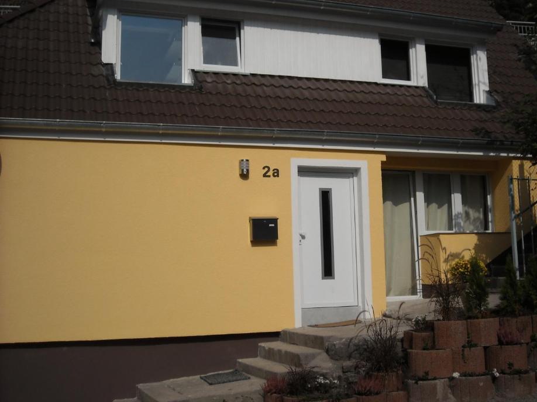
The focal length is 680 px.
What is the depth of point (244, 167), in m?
8.88
